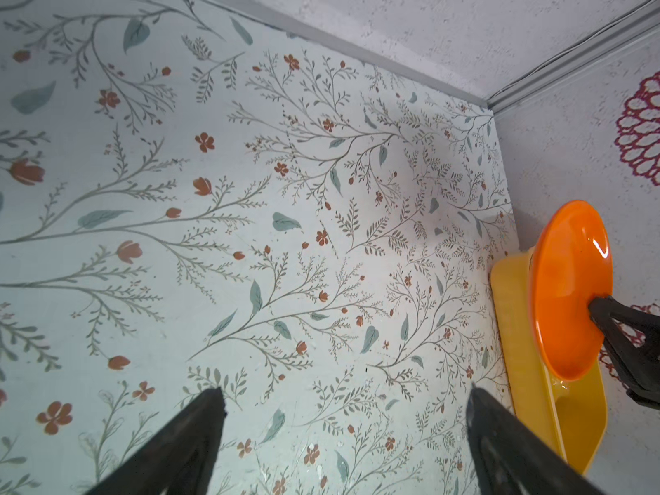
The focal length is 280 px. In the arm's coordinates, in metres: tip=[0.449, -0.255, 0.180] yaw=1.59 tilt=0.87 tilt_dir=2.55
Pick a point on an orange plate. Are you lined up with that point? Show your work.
Orange plate: at (572, 258)
Spot straight below the gripper: (223, 347)
Offset right in the picture ≈ 0.275 m
Offset up in the picture ≈ 0.073 m
Picture right, in the arm's axes = (cos(yaw), sin(yaw)) = (cos(1.59), sin(1.59)) = (-0.019, 1.000)
Picture up, in the arm's axes = (-sin(yaw), cos(yaw)) = (-1.000, -0.019)
Move = offset right × picture right + offset up × picture up = 0.275 × (-0.019, 1.000) + 0.073 × (-1.000, -0.019) = (-0.078, 0.274) m
Goal = tip + move = (0.449, -0.255) + (-0.078, 0.274) = (0.371, 0.019) m
Length of the move = √((-0.078)² + 0.274²) = 0.285 m
Lined up (within 0.02 m)? 0.285 ≥ 0.02, so no
